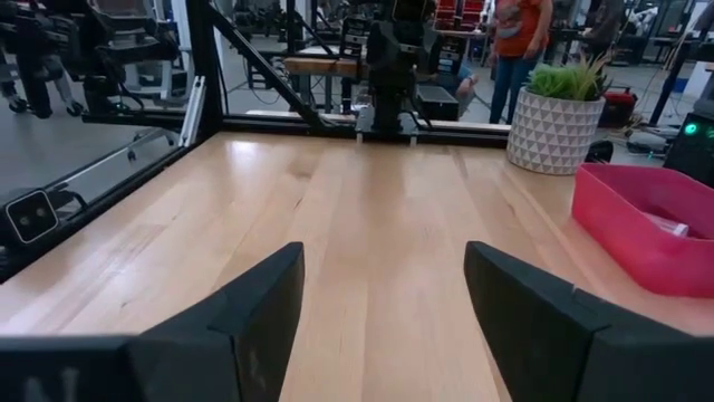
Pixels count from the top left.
* **sideways offset of the red bin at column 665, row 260 from fingertips:** Right by 27.5cm.
* **TCP to the red bin along tool axis:** 19.5cm.
